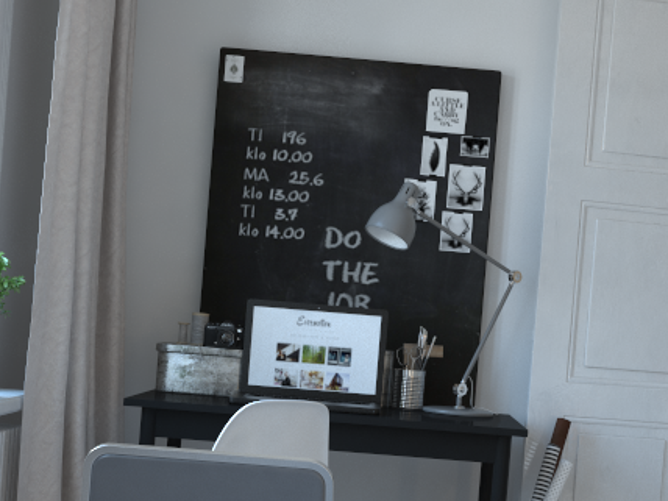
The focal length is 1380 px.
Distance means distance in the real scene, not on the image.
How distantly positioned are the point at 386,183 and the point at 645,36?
3.25 feet

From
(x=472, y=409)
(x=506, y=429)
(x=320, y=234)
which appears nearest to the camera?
(x=506, y=429)

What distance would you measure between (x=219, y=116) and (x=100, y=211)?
59cm

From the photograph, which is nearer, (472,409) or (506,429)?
(506,429)

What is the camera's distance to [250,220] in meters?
4.71

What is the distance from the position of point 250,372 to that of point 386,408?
0.45 m

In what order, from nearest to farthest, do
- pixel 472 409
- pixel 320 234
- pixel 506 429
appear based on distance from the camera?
pixel 506 429 < pixel 472 409 < pixel 320 234

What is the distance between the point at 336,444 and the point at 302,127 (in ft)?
4.00

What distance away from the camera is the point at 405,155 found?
4698 mm

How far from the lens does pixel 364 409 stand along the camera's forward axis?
402 cm

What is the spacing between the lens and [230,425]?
339cm

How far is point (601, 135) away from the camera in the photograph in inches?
181

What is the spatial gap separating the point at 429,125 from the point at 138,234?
3.47 ft

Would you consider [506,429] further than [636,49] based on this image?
No

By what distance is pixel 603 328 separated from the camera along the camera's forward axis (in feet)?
14.9

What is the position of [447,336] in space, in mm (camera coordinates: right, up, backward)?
(383, -290, -4659)

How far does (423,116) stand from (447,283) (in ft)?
1.86

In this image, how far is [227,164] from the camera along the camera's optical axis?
15.5ft

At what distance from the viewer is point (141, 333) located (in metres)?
4.76

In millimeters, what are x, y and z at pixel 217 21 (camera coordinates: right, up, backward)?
(-391, 775, -4805)

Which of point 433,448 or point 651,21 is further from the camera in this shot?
point 651,21

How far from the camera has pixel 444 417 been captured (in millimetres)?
4175

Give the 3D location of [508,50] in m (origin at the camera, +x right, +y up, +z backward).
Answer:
(0.60, 0.68, -4.76)
